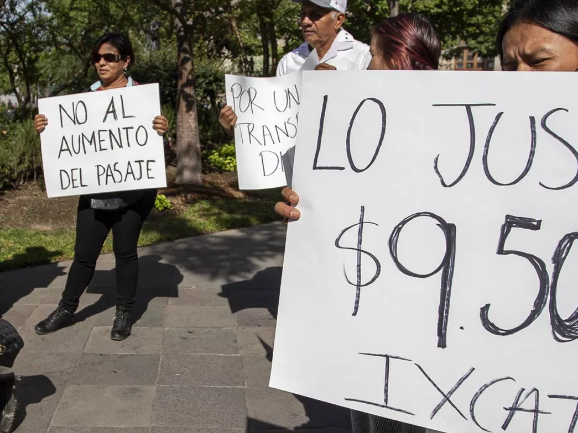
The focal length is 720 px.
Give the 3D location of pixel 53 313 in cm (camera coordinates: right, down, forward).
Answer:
(-168, 70, 495)

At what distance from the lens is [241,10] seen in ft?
57.3

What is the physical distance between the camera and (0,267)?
6.71m

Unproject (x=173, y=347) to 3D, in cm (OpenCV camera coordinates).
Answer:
(-78, 89, 472)

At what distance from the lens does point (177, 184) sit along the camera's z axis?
11744 millimetres

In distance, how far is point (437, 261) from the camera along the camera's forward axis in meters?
1.76

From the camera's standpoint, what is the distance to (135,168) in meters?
4.67

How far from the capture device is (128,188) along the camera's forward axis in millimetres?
4663

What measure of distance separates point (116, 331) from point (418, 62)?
9.88ft

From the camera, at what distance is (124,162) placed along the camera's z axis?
15.3ft

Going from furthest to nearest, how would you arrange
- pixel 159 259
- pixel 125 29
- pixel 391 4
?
pixel 125 29 > pixel 391 4 > pixel 159 259

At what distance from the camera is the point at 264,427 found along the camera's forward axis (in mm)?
3578

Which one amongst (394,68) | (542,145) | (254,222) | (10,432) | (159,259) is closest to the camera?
(542,145)

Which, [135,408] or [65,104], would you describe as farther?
[65,104]

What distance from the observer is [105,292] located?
5939 millimetres

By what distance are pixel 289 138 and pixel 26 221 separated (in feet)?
18.5

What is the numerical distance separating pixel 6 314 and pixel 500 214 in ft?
14.9

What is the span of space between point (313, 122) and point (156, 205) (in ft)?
26.6

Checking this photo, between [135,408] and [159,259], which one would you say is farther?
[159,259]

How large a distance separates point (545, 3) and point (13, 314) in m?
4.63

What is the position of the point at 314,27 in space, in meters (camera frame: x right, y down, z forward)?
(0.12, -0.94, 3.72)

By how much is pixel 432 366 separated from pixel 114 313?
12.8 ft

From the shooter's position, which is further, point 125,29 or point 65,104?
point 125,29
